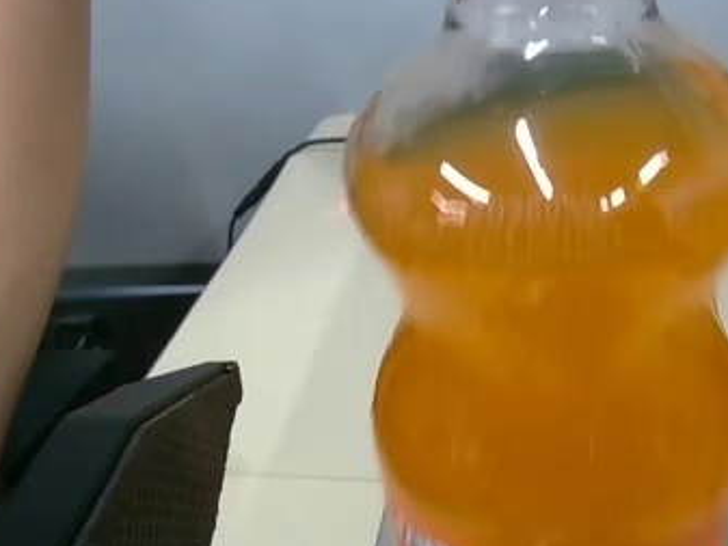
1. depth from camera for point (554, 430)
0.124 m.
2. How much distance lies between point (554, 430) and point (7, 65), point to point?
0.338 m.
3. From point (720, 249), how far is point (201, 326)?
0.383 m.
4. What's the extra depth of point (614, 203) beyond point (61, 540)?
0.043 m.
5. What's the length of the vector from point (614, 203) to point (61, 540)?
0.074 m.
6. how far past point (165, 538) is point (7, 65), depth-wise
0.308 m.
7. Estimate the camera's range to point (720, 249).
0.115 m.
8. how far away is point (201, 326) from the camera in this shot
0.472 m.
